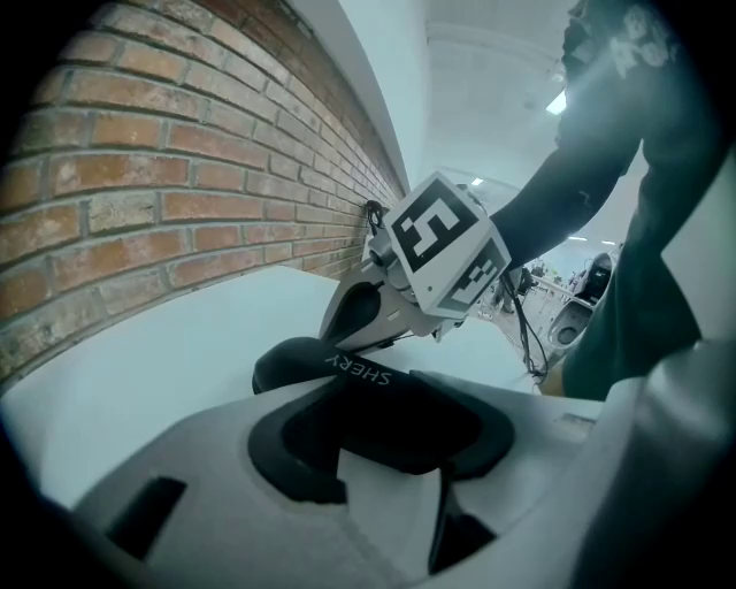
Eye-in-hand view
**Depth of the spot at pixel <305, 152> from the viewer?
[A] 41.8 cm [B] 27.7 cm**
[A]

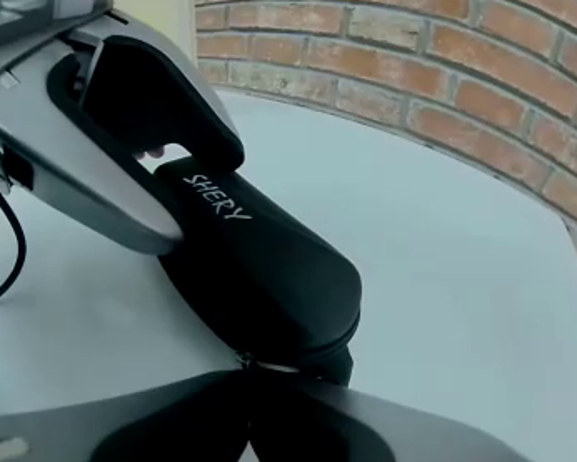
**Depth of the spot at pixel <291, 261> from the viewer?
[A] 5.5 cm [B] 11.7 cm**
[B]

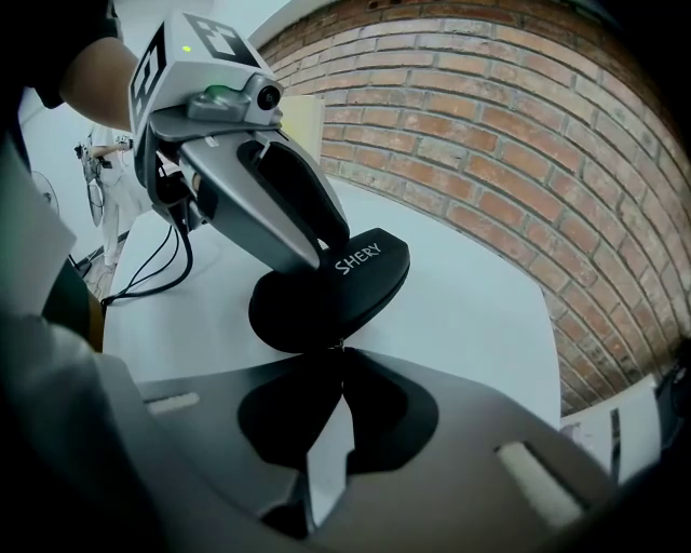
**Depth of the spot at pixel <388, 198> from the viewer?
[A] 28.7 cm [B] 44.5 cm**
[B]

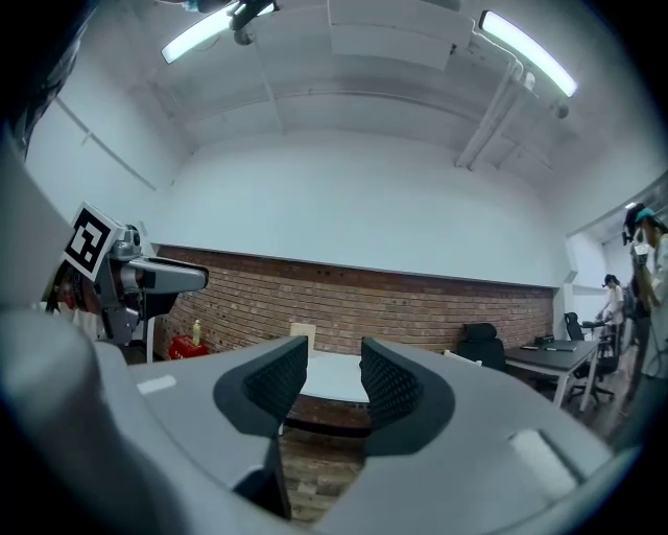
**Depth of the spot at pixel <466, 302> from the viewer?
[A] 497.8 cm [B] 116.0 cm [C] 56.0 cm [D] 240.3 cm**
[B]

